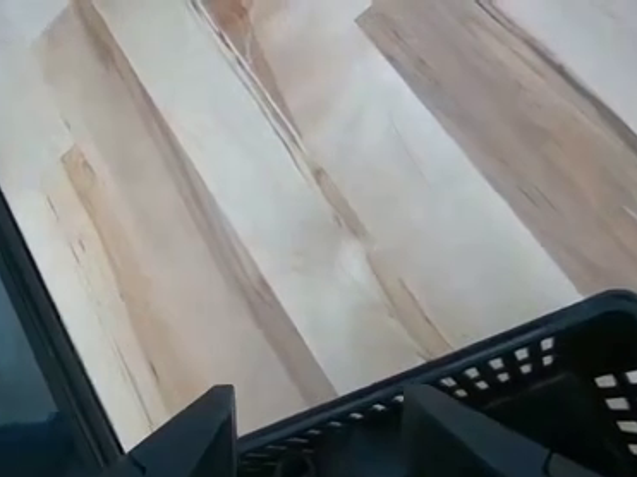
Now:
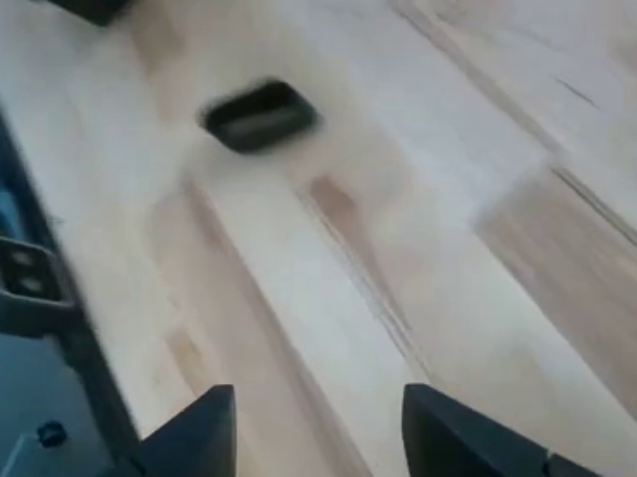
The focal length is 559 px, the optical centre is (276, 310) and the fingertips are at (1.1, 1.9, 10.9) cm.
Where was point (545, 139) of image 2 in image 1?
out of view
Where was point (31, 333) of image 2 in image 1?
out of view
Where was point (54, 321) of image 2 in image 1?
out of view
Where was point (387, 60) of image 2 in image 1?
out of view
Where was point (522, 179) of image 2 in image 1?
out of view
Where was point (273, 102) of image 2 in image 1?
out of view
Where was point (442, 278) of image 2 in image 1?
[329, 78]
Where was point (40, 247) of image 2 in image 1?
out of view
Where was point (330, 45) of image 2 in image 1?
out of view
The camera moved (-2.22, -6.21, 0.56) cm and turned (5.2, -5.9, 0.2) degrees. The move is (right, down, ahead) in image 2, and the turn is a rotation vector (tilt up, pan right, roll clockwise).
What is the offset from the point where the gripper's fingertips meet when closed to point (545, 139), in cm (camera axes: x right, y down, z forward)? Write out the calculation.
Match in image 1: out of view, so can't triangulate
Depth ≈ 21.3 cm
Right of the camera = (x − centre x) × depth ÷ focal length = (545 − 276) × 21.3 ÷ 559 = 10.2 cm
Down from the camera = (y − centre y) × depth ÷ focal length = (139 − 310) × 21.3 ÷ 559 = -6.5 cm
From the fingertips = (right, down, depth) − fingertips = (10.2, -6.5, 21.3) − (1.1, 1.9, 10.9) = (9.1, -8.4, 10.4) cm
Between the fingers? no
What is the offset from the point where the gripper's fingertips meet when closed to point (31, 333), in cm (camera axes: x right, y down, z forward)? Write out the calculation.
Match in image 1: out of view, so can't triangulate
Depth ≈ 29.4 cm
Right of the camera = (x − centre x) × depth ÷ focal length = (31 − 276) × 29.4 ÷ 559 = -12.9 cm
Down from the camera = (y − centre y) × depth ÷ focal length = (333 − 310) × 29.4 ÷ 559 = 1.2 cm
From the fingertips = (right, down, depth) − fingertips = (-12.9, 1.2, 29.4) − (1.1, 1.9, 10.9) = (-14.0, -0.7, 18.5) cm
Between the fingers? no
